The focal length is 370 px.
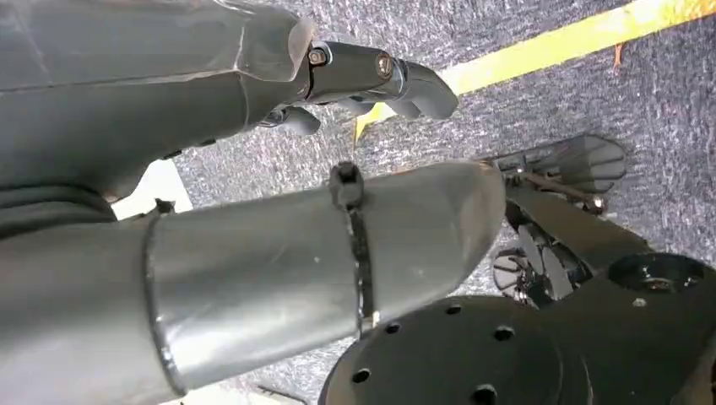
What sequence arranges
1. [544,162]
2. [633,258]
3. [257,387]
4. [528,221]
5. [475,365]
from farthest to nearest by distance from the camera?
1. [257,387]
2. [544,162]
3. [528,221]
4. [633,258]
5. [475,365]

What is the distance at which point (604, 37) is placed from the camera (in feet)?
1.40

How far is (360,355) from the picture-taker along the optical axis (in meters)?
0.16

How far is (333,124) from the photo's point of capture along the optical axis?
69.2cm

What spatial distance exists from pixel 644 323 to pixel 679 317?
0.01 meters

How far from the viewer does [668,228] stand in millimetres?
466

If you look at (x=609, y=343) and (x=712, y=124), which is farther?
(x=712, y=124)

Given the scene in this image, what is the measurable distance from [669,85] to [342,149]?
481 mm

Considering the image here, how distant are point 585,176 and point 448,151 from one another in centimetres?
19.2

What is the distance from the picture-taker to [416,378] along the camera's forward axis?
0.434 ft

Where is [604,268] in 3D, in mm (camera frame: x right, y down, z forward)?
(153, 39, 224)

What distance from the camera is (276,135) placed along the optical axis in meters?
0.79

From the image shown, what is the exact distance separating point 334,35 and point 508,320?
1.895 feet

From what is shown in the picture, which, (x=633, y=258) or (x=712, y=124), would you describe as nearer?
(x=633, y=258)

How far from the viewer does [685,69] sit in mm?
400

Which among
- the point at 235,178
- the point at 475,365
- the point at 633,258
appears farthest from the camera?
the point at 235,178

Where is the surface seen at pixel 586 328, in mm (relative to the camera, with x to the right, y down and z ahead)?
(111, 60, 175)

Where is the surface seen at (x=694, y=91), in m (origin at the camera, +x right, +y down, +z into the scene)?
(0.374, -0.126, 0.403)

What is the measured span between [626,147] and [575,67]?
0.385ft

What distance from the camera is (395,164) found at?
65.0cm

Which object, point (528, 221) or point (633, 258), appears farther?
point (528, 221)

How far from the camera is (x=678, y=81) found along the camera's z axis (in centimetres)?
40.6

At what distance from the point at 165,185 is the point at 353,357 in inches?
42.48
